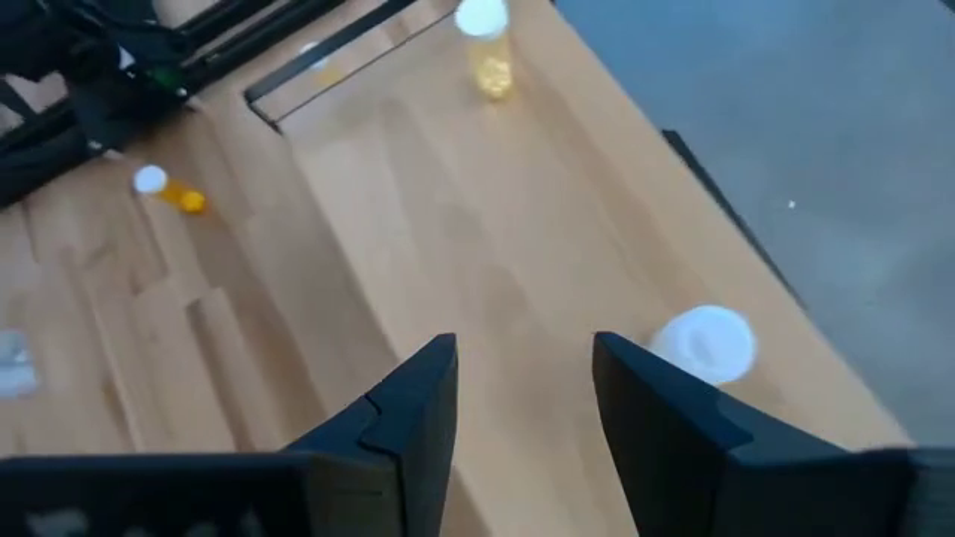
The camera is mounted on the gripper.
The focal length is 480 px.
Leave the leftmost of the two items and take the other. Which one gets taken, the white cap at (x=705, y=342) or the yellow-orange medicine bottle at (x=496, y=79)?
Answer:
the white cap
If a depth image from this camera shows near things brighter, would the white cap at (x=705, y=342) appear brighter than the yellow-orange medicine bottle at (x=496, y=79)?
Answer:
yes
If a waterline drawn on the image rose steadily from its bottom edge, which of the yellow-orange medicine bottle at (x=496, y=79) or the white cap at (x=705, y=342) would it reach last?
Answer:
the yellow-orange medicine bottle
Under the convention that brightness falls off with distance from the lens in a depth image, which object shows up more brightly, the white cap at (x=705, y=342) or the yellow-orange medicine bottle at (x=496, y=79)?
Answer:
the white cap
Going straight to the white cap at (x=705, y=342) from the yellow-orange medicine bottle at (x=496, y=79), does the wrist move toward the image's left or right side?
Answer:
right
